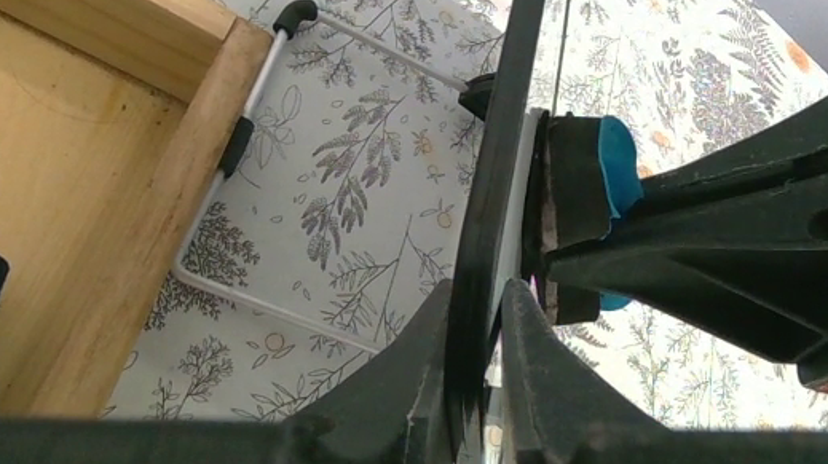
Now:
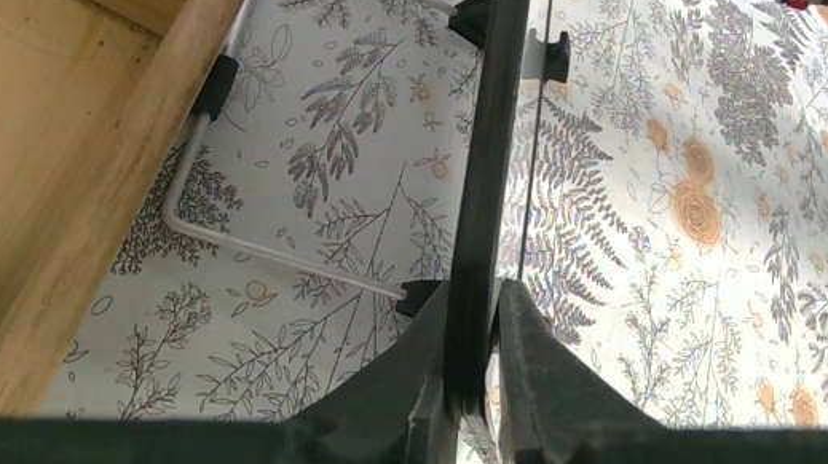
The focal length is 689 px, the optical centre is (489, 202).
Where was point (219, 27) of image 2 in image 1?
[241, 91]
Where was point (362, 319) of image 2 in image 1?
hidden
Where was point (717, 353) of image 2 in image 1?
[716, 391]
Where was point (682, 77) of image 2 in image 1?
[667, 125]
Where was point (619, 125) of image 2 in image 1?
hidden
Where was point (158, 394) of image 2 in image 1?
hidden
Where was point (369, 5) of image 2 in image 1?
[372, 65]
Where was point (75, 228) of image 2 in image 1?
[114, 285]
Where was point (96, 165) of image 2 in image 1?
[131, 224]
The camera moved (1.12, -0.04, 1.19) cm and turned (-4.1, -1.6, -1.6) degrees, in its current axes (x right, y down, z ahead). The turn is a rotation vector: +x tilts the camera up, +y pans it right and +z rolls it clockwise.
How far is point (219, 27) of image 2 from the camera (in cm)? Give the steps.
In image 1: (241, 91)
Lens distortion: small
Corrected for the turn = (241, 91) rotated by (4.1, 1.6, 1.6) degrees = (263, 34)
Parallax in x = 263 - 219 = 44 px
Pixels from centre = 263 - 489 = -226 px
Depth = (focal length * move right - pixels from centre * move ahead) / parallax = (689 * 1.12 - (-226) * 1.19) / 44 = (771.68 - (-268.94)) / 44 = 1040.62 / 44 = 23.7 cm
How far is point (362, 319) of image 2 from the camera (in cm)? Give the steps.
In image 1: hidden, so can't triangulate
Estimated depth ≈ 28.0 cm
